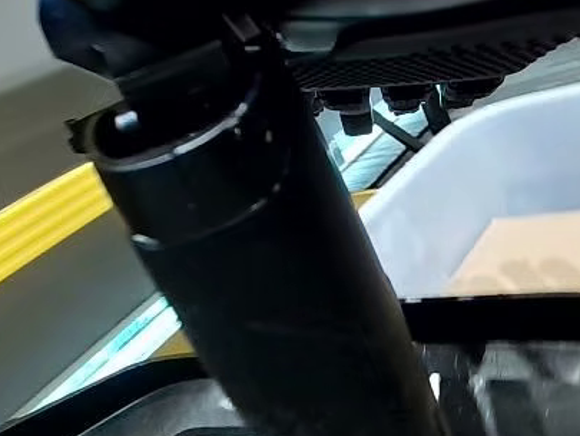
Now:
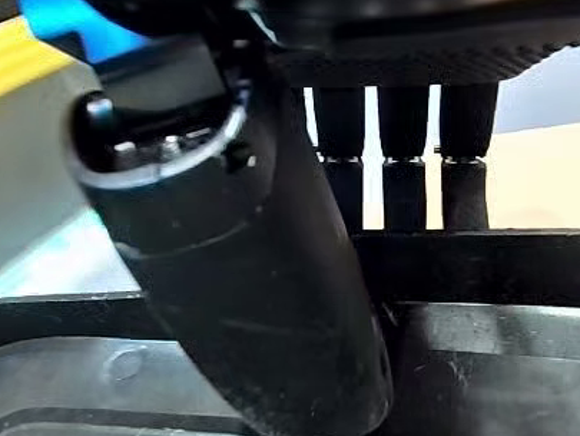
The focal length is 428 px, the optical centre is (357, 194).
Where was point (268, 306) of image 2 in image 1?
on the gripper
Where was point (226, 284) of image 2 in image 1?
on the gripper
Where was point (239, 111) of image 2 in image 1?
moved
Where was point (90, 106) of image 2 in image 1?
on the gripper
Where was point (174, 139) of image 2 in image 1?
moved
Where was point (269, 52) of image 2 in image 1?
on the gripper
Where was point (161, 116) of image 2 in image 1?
on the gripper
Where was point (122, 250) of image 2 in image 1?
on the gripper
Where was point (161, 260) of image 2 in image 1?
on the gripper
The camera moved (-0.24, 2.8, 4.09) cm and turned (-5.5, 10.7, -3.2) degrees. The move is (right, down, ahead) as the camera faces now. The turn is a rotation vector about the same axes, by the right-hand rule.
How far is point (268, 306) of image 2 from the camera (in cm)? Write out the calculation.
Match in image 1: it moves with the camera, so can't triangulate
Estimated depth ≈ 6.9 cm
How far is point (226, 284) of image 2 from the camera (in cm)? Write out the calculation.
Match in image 1: it moves with the camera, so can't triangulate
Estimated depth ≈ 6.5 cm
